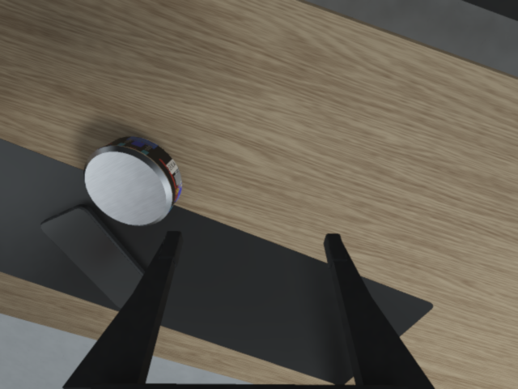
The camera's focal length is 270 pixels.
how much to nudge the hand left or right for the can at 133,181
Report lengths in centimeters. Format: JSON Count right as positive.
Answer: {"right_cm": -11.1}
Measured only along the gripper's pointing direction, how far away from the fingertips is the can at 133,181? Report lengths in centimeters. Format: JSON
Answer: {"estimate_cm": 9.7}
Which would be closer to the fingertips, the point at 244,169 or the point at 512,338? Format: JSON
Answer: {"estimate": "point at 244,169"}
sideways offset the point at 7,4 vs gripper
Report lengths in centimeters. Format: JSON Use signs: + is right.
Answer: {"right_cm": -19.9}
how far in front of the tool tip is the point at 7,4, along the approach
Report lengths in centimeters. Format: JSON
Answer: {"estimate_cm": 17.2}
